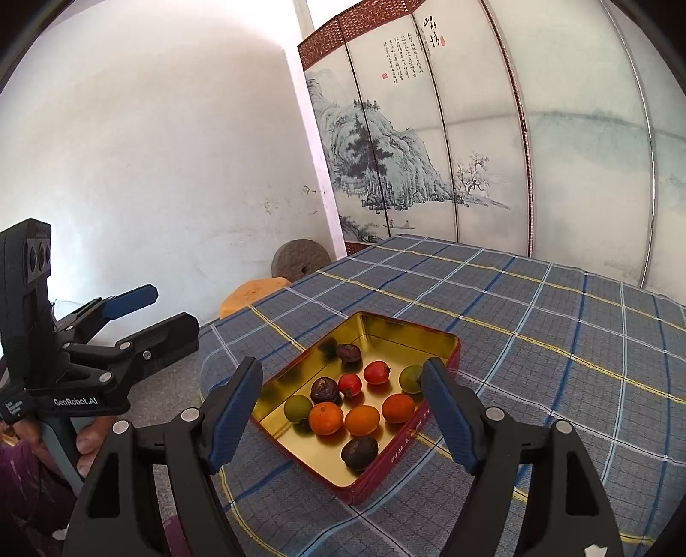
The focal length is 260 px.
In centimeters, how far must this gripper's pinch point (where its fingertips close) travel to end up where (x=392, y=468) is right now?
17.6

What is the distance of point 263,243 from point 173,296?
28.78 inches

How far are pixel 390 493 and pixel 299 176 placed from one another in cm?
192.4

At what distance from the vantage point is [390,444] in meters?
0.202

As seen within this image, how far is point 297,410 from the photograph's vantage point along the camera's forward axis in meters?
0.283

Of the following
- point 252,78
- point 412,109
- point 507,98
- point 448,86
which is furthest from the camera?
point 252,78

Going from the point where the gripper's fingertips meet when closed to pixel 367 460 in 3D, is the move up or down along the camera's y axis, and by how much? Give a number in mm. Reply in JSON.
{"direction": "down", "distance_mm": 126}

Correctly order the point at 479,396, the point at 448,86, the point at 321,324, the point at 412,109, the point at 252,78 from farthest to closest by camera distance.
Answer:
1. the point at 252,78
2. the point at 412,109
3. the point at 448,86
4. the point at 321,324
5. the point at 479,396

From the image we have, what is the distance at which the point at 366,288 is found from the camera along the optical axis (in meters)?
0.588

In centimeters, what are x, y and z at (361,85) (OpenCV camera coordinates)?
(11.1, -119.1, 117.9)

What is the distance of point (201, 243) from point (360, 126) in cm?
122.5

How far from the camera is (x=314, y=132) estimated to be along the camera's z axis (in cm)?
166.1

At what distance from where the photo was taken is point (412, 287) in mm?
548

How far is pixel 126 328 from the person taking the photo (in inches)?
50.84

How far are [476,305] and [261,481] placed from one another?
0.434m

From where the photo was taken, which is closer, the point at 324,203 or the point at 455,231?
the point at 455,231

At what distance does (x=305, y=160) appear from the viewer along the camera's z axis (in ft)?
5.808

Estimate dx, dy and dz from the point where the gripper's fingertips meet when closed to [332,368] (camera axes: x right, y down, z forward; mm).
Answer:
(-14, 76, 248)

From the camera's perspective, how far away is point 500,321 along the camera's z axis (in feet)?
1.241

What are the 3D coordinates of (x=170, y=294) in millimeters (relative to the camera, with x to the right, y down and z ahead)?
(-1112, 21, 1453)

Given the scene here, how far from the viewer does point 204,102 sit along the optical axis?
120.6 centimetres

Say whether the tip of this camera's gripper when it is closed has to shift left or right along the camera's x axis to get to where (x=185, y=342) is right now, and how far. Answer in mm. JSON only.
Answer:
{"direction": "left", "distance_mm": 90}

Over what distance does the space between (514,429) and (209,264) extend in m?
1.785

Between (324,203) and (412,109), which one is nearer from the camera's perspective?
(412,109)

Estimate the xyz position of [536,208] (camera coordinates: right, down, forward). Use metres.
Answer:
(0.684, -0.292, 0.709)

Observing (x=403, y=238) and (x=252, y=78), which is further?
(x=252, y=78)

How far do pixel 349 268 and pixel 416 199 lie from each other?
86.2 cm
